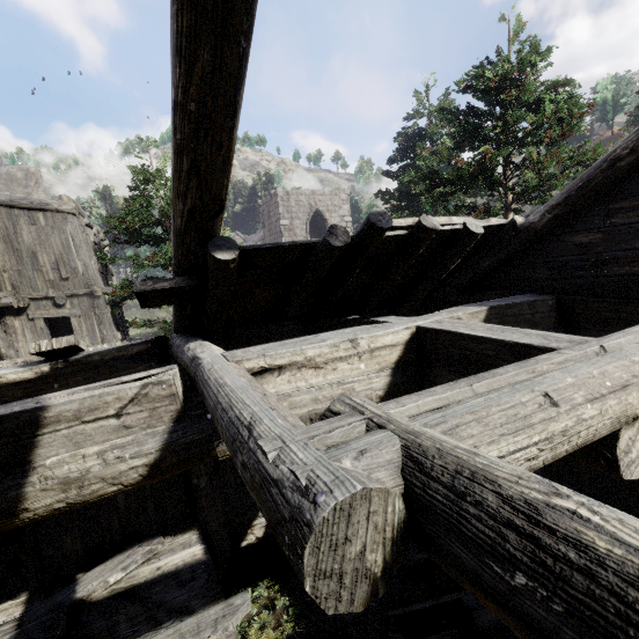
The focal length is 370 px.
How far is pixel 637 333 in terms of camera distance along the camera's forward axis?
2.56 meters

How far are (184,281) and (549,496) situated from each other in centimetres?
365

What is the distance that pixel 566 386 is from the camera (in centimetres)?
185

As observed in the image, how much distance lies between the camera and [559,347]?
8.43 ft

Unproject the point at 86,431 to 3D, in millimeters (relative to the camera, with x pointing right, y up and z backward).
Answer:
(-1722, -830, -2681)

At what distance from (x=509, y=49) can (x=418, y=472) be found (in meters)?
14.4

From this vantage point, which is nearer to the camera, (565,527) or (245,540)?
(565,527)

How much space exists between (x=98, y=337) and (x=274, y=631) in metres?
10.5

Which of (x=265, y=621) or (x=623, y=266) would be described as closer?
(x=623, y=266)

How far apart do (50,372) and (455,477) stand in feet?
16.8

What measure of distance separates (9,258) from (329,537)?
13860 millimetres

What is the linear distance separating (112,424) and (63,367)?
2545 millimetres

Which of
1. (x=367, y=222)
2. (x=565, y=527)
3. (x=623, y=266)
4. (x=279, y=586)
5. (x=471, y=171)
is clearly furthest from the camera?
(x=471, y=171)

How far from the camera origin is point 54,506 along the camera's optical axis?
260 cm

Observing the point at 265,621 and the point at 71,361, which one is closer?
the point at 71,361

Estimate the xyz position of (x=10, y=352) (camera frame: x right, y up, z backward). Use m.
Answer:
(-8.54, -0.94, -10.16)

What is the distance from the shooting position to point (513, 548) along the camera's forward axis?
921 millimetres

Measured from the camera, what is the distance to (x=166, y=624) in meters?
4.02

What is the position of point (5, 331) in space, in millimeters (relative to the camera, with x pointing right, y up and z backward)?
(-9339, -390, -10931)

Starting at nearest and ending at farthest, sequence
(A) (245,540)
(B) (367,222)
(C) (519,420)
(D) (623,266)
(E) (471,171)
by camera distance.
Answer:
(C) (519,420) < (B) (367,222) < (D) (623,266) < (A) (245,540) < (E) (471,171)

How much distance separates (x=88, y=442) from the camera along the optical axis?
2695 mm

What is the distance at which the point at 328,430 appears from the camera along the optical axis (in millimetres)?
1559

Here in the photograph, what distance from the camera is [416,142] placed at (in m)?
19.7
